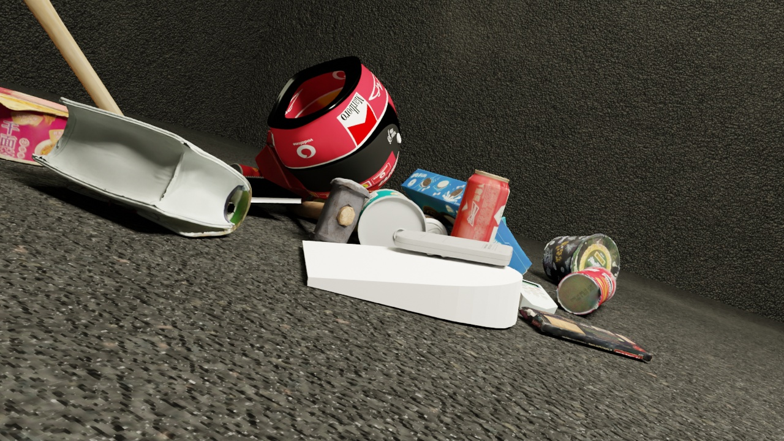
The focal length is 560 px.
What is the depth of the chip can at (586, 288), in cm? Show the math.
Edge pixels: (556, 290), (615, 290)
Real size parallel to the image plane ~ 10.4 cm
Apparent size = 615 - 556 = 59 px
Depth = focal length * real size / apparent size = 560 * 10.4 / 59 = 98.7 cm
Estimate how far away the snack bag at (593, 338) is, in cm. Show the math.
Edge pixels: (521, 318), (651, 354)
Real size parallel to the image plane ~ 16.9 cm
Apparent size = sqrt((651 - 521)**2 + (354 - 318)**2) = 135 px
Depth = focal length * real size / apparent size = 560 * 16.9 / 135 = 70.1 cm
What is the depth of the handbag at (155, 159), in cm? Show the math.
Edge pixels: (65, 127), (245, 217)
Real size parallel to the image plane ~ 22.7 cm
Apparent size = sqrt((245 - 65)**2 + (217 - 127)**2) = 201 px
Depth = focal length * real size / apparent size = 560 * 22.7 / 201 = 63.2 cm
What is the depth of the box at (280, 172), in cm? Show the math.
Edge pixels: (267, 133), (326, 197)
Real size parallel to the image plane ~ 18.3 cm
Apparent size = sqrt((326 - 267)**2 + (197 - 133)**2) = 87 px
Depth = focal length * real size / apparent size = 560 * 18.3 / 87 = 117.8 cm
